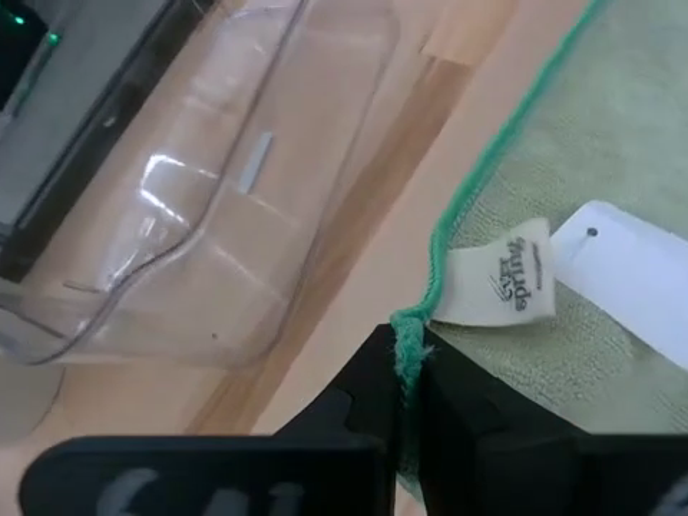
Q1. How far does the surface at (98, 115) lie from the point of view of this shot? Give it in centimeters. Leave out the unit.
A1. 33.9

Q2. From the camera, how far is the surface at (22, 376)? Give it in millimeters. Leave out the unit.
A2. 264

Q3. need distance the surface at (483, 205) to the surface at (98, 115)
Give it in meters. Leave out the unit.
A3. 0.285

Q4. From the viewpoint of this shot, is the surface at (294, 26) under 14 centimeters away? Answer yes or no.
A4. no

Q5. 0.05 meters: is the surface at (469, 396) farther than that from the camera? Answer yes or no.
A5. yes

